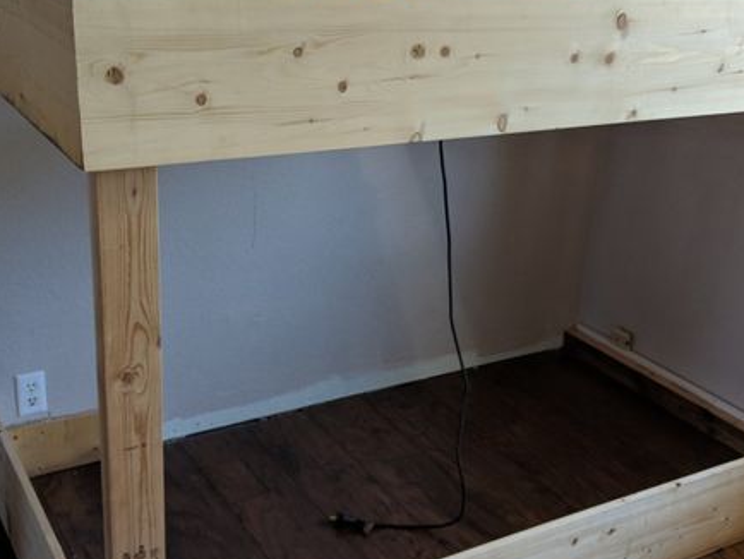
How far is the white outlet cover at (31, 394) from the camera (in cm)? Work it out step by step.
Opposite edges: (32, 371), (32, 417)
Actual span ≈ 10.1 cm
Span in the image = 417 - 371 = 46 px
Focal length ≈ 1000 px
Distance = focal length * actual span / span in the image = 1000 * 10.1 / 46 = 219.6 cm
